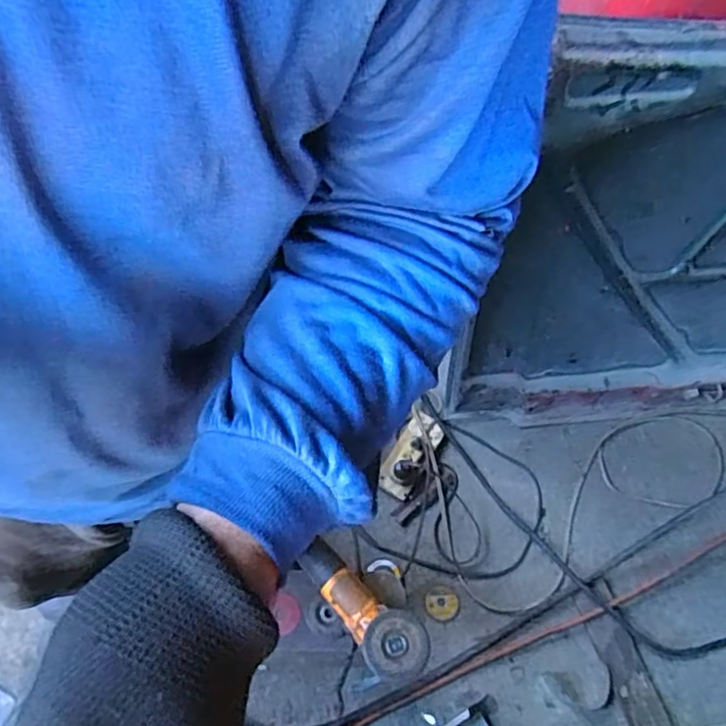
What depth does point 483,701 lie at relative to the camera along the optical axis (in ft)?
3.935

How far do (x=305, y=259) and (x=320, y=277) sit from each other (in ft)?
0.052

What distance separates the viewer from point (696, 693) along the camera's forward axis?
121.8 cm

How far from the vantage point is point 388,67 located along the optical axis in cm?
24.6

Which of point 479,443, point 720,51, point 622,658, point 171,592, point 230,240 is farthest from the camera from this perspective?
point 479,443

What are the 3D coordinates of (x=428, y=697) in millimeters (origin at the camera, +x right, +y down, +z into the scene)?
(125, 639, 1194)

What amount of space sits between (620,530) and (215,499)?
1341mm

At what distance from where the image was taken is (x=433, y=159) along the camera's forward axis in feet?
0.927

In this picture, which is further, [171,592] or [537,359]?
[537,359]

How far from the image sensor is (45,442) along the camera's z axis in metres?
0.323

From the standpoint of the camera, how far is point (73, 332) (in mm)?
275

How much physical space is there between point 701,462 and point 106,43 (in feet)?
5.126

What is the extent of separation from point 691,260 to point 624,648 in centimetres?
76.9

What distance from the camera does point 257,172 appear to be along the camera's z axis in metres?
0.241

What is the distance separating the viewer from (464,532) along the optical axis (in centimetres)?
134.5

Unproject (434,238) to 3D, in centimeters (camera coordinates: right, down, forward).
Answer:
(3.6, -6.3, 31.7)

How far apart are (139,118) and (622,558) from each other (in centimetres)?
139.8

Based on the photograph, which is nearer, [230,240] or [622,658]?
[230,240]

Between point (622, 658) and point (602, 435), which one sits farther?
point (602, 435)

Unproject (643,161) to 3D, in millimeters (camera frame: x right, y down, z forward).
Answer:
(436, -314, 970)

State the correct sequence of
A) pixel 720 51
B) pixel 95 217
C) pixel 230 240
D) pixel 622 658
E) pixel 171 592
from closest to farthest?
pixel 171 592, pixel 95 217, pixel 230 240, pixel 720 51, pixel 622 658

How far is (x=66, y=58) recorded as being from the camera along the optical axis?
187 millimetres

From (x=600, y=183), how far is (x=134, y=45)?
929 mm
